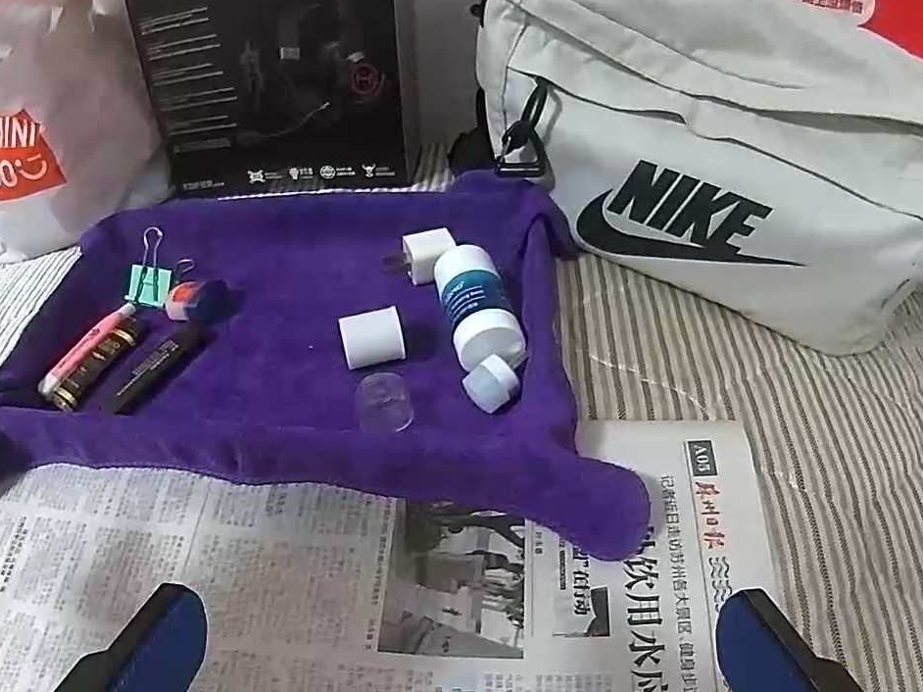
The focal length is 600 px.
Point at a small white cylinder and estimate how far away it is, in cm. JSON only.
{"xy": [370, 337], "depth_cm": 31.2}
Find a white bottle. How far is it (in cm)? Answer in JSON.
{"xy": [468, 279], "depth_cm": 32.2}
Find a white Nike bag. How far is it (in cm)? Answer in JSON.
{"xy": [730, 142], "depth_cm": 29.0}
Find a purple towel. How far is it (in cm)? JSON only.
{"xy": [283, 346], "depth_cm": 34.3}
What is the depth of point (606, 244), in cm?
37.0
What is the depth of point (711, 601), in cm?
23.9
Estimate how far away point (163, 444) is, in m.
0.269
